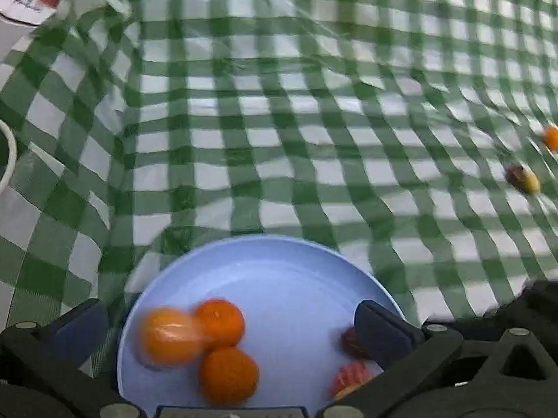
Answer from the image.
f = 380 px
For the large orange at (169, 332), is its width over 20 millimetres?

yes

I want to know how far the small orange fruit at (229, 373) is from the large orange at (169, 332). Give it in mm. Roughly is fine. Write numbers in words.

forty-five millimetres

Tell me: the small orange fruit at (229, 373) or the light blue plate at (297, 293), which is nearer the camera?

the small orange fruit

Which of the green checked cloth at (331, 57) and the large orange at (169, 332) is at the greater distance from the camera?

the green checked cloth

